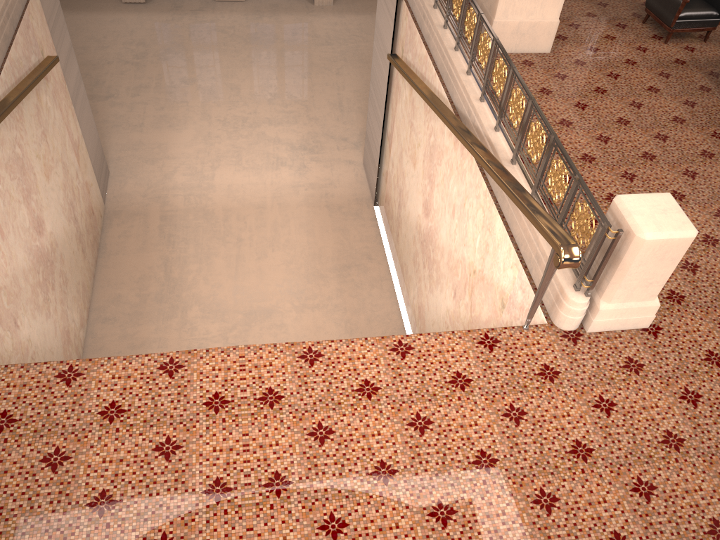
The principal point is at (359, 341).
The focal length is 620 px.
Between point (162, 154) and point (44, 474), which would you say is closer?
point (44, 474)

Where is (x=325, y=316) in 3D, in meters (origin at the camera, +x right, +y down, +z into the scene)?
(-0.45, -0.32, 7.93)

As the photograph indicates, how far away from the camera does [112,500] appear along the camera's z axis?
3.12 metres

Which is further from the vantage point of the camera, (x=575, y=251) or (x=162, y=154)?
(x=162, y=154)

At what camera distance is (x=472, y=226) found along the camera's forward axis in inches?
212

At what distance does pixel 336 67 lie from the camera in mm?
11872

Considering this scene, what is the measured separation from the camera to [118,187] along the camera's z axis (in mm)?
9219

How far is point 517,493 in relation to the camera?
330 centimetres

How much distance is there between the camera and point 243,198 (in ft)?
30.4

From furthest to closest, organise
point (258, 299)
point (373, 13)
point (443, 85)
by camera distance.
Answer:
point (373, 13) → point (258, 299) → point (443, 85)

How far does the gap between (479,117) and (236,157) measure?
5.69 m

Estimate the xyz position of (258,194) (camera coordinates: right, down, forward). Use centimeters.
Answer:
(-153, -221, 935)

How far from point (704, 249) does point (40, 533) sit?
4.75 meters

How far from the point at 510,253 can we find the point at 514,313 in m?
0.45

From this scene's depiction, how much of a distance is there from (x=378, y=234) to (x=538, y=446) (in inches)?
234

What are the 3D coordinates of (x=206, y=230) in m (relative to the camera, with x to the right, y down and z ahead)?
(-2.18, -1.57, 8.77)

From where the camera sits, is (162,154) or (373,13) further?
(373,13)

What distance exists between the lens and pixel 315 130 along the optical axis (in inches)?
414

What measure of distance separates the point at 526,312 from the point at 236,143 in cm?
724

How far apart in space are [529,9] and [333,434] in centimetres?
496

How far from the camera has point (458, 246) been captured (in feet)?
19.0

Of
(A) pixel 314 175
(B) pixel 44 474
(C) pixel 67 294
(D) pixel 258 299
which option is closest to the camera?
(B) pixel 44 474

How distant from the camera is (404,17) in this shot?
7068mm
